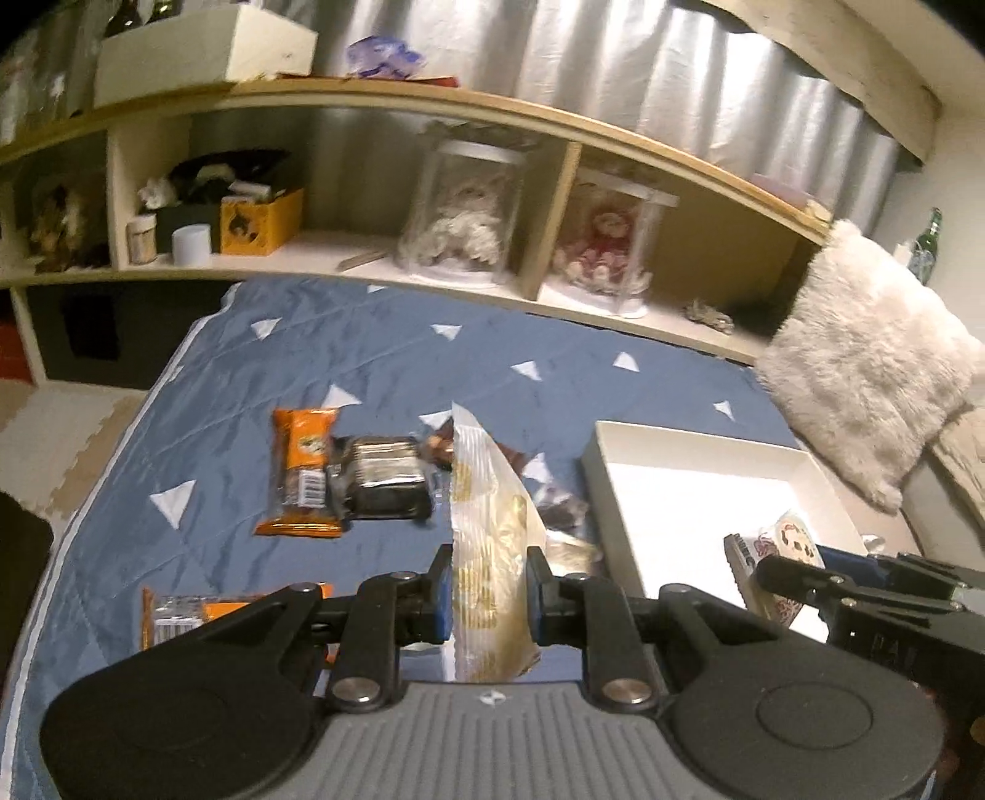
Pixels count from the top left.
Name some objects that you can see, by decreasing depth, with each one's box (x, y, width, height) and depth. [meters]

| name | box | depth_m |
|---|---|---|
| orange box | [220, 189, 84, 67] | 0.592 |
| white cup | [172, 223, 40, 44] | 0.552 |
| white storage box | [582, 422, 285, 219] | 0.438 |
| brown wrapped snack | [424, 418, 106, 58] | 0.407 |
| black wrapped snack | [336, 437, 96, 83] | 0.336 |
| orange snack package | [255, 409, 88, 128] | 0.303 |

